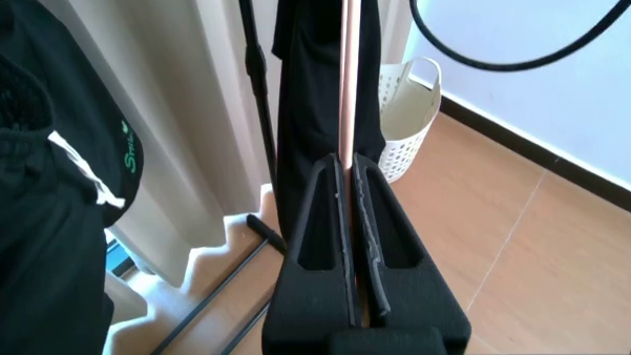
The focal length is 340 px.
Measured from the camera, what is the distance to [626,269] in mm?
1201

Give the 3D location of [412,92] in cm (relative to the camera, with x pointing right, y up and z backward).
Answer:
(38.6, 33.9, -138.0)

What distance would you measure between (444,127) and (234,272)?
1.128 meters

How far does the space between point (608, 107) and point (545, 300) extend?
708 mm

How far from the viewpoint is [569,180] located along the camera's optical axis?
4.663 feet

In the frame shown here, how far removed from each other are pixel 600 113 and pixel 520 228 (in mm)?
492

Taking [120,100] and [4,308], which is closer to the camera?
[4,308]

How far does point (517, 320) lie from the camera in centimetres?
110.2

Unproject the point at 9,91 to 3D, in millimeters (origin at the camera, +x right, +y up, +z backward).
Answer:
(-285, 80, -325)

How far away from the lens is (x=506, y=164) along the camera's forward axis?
148.5 cm

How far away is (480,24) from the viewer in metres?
1.305

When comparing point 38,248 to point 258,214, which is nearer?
point 38,248

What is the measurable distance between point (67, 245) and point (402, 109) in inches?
51.22

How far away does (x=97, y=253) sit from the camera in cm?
44.9

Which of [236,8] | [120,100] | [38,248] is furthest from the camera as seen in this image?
[236,8]

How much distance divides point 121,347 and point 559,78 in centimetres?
174.2

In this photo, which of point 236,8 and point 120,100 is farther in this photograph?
point 236,8

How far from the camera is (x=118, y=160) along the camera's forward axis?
0.557 m

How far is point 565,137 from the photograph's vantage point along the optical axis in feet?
4.428

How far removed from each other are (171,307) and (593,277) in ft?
4.756

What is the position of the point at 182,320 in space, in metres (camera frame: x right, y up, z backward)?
(-0.429, -0.462, -1.109)

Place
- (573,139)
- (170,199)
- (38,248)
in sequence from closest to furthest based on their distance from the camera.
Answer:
(38,248), (170,199), (573,139)

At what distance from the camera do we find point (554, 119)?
133.4 cm
